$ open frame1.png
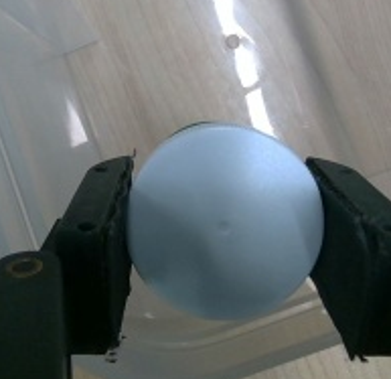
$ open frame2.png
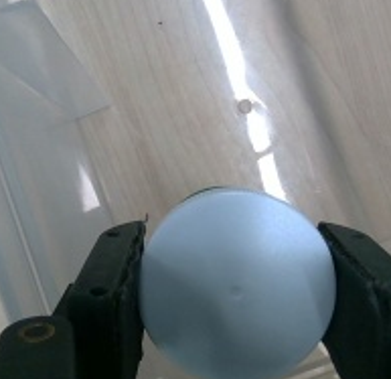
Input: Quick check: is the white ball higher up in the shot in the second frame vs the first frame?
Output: No.
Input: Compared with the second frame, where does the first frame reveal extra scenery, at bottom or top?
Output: Bottom.
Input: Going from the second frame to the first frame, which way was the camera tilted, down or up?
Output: Down.
